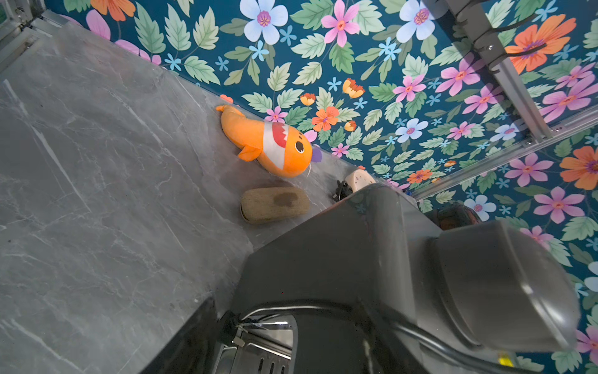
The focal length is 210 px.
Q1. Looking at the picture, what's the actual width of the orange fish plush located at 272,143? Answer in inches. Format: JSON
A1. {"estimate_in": 3.2}

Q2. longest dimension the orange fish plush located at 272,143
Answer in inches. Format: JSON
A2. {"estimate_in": 7.9}

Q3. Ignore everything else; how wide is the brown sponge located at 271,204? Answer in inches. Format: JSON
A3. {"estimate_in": 2.4}

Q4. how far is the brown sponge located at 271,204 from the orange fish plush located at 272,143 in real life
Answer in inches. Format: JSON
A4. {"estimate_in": 4.4}

